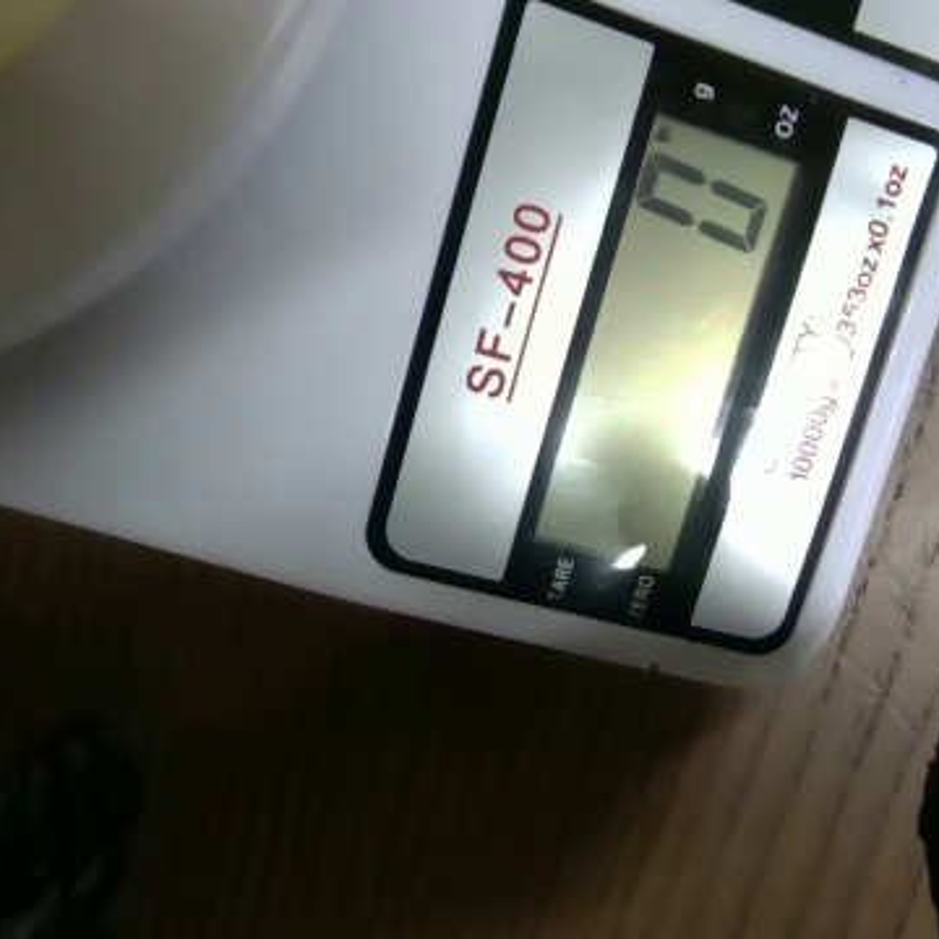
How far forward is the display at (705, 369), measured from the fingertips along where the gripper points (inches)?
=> 1.1
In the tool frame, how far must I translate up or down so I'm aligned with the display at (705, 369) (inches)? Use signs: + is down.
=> -1.5
